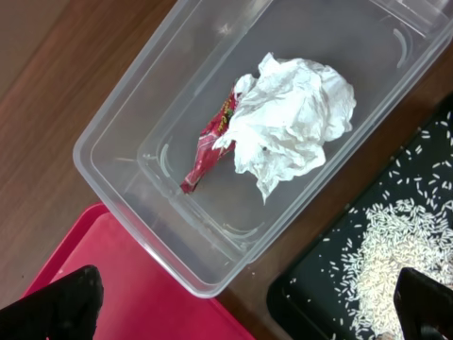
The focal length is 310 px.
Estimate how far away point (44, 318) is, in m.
0.069
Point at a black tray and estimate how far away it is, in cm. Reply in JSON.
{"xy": [306, 308], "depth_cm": 31.3}
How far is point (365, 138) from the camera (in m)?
0.302
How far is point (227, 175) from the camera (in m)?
0.340
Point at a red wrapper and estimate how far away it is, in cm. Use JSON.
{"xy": [209, 155], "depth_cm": 32.9}
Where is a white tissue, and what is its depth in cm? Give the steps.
Location: (292, 116)
Edges: (235, 164), (335, 71)
Size in pixels = √((335 - 235)² + (164 - 71)²) = 137 px
Actual size ≈ 13.1 cm
Depth = focal length × actual size / size in pixels = 310 × 13.1 / 137 = 29.6 cm
